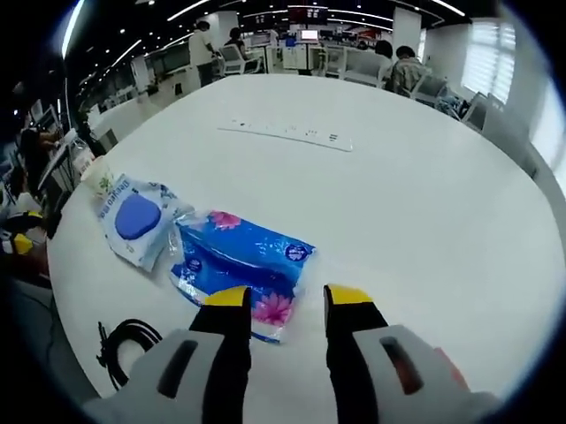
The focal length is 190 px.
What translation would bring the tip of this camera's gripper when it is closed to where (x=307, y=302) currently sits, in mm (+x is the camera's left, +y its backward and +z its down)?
(-12, -58, 46)

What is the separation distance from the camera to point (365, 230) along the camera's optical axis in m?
0.237

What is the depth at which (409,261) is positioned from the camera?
0.204 metres

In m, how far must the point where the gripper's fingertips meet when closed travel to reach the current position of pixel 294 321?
0.077

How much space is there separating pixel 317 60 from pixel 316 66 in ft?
0.486

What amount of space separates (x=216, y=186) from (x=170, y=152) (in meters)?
0.226

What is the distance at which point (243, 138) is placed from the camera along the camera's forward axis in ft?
1.303

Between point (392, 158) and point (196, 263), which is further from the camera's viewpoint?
point (392, 158)

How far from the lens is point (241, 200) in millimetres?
280

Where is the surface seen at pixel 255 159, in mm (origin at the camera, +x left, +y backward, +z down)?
(58, -343, -96)

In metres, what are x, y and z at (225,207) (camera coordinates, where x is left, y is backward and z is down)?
(0.090, -0.272, -0.004)

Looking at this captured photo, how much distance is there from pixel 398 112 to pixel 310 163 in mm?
477

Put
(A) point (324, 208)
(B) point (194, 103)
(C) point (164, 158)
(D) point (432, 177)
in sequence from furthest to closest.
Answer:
(B) point (194, 103) > (C) point (164, 158) > (D) point (432, 177) > (A) point (324, 208)

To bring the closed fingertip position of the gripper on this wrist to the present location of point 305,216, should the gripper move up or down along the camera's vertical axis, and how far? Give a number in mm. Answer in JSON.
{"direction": "up", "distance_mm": 46}

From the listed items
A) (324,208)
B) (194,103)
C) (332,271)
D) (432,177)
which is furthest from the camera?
(194,103)

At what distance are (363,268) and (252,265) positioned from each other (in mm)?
130

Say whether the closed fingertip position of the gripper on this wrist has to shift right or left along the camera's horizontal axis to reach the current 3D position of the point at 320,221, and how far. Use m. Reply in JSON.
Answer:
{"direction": "right", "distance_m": 0.036}

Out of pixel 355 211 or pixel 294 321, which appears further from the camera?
pixel 355 211

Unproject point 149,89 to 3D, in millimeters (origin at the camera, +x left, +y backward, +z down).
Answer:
(3831, -3340, -3368)

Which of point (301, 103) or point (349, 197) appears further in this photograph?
point (301, 103)

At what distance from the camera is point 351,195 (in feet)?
0.909

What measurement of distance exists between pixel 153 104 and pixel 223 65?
7.403 feet

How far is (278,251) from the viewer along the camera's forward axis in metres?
0.184

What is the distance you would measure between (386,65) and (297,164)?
207.0 cm

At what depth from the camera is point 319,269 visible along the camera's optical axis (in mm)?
209

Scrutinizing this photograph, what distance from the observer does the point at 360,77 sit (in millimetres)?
1602

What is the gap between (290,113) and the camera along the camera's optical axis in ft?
1.548
